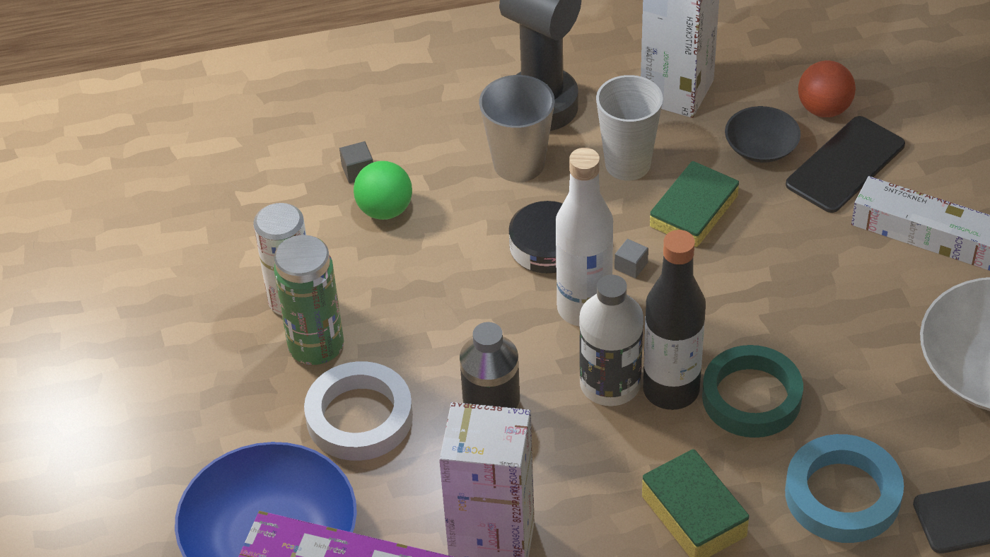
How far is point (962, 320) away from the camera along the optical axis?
2122mm

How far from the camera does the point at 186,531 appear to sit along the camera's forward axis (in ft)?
6.457

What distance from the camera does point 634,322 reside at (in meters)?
2.005

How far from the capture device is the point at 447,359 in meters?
2.131

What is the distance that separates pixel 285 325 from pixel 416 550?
518 millimetres

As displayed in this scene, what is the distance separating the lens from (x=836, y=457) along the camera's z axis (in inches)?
79.39

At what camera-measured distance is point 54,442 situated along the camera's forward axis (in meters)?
2.076

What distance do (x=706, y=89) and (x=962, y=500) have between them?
2.083 ft

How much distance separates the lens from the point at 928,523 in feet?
6.445

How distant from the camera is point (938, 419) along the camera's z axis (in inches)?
80.98

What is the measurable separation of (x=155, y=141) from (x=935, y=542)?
40.32 inches

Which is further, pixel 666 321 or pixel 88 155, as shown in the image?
pixel 88 155

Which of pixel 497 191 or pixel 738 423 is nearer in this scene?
pixel 738 423

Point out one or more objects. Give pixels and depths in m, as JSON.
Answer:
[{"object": "ball", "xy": [382, 190], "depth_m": 2.218}, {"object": "bottle", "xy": [674, 328], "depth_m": 1.975}]

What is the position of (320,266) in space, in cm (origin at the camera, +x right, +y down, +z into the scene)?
(-17.8, -1.3, 202.4)

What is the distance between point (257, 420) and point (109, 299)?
9.71 inches

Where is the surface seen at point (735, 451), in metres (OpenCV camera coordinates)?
(0.247, 0.178, 2.039)
